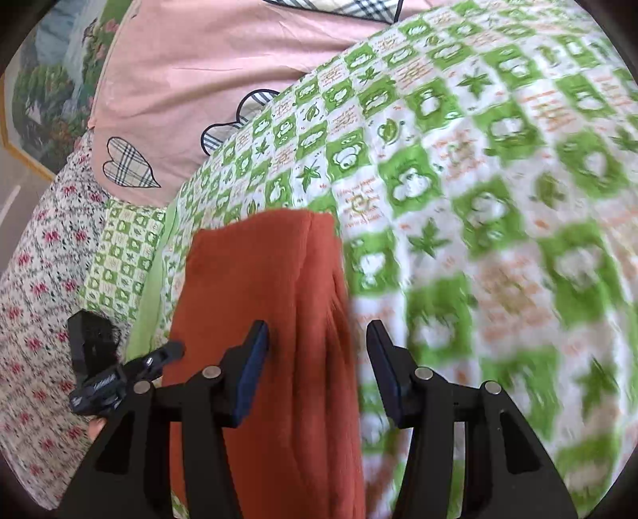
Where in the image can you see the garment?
(263,288)

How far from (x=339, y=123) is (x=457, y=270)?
17.5cm

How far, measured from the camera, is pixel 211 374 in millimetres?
75

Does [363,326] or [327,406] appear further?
[363,326]

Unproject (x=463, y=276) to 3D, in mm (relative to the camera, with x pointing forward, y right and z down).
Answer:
(111, 76, 7)

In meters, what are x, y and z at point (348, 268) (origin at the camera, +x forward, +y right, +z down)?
(0.165, 0.022, 0.003)

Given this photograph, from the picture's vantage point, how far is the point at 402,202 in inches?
6.02

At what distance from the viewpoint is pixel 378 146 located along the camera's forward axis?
0.171 meters

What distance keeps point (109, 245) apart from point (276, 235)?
0.665 metres

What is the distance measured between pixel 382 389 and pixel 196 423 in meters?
0.070

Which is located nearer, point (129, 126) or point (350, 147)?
point (350, 147)

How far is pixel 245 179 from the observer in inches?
11.81

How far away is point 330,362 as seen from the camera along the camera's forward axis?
0.393 feet

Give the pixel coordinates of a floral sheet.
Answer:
(36, 280)

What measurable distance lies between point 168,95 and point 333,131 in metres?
0.300

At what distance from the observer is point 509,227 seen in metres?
0.097

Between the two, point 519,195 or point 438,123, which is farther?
point 438,123

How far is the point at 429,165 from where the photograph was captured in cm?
14.3

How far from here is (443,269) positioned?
0.121 m
